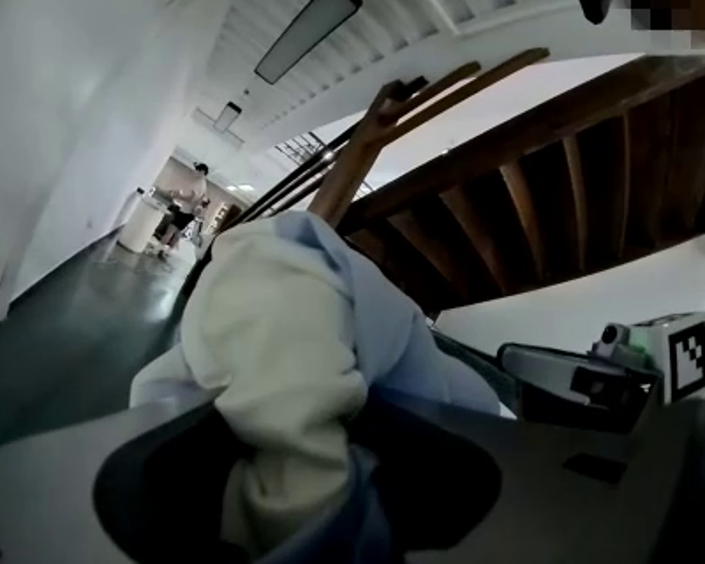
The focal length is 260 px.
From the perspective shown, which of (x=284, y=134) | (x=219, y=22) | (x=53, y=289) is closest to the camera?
(x=53, y=289)

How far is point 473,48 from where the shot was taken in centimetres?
103.7

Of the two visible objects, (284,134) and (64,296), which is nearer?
(64,296)

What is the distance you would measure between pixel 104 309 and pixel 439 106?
2.467m

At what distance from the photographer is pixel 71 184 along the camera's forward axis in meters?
0.840

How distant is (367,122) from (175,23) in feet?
4.084

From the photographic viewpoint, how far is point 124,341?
128.4 centimetres

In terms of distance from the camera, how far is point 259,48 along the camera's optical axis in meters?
1.785

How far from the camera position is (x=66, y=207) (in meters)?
0.905

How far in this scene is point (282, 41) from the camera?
1297 millimetres

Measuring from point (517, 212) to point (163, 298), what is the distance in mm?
2936

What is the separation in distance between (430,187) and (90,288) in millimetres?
2397

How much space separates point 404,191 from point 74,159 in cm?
163.0

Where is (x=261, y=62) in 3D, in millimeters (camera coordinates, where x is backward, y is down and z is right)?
(-1555, -1681, -607)

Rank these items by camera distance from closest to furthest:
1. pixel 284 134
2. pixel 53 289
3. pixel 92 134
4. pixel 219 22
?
pixel 92 134 < pixel 53 289 < pixel 219 22 < pixel 284 134

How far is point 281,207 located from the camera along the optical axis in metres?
1.897

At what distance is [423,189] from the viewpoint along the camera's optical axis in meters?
1.152

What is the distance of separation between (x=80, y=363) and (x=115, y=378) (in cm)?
20.0

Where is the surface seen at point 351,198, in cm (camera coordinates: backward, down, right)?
(-145.7, -46.7, 0.5)

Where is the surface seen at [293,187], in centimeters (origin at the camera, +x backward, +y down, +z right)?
(-195.2, -73.9, -44.2)

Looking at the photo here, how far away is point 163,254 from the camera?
340.0 centimetres

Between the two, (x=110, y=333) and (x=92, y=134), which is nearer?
(x=92, y=134)

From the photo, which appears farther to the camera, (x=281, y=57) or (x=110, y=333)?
(x=281, y=57)
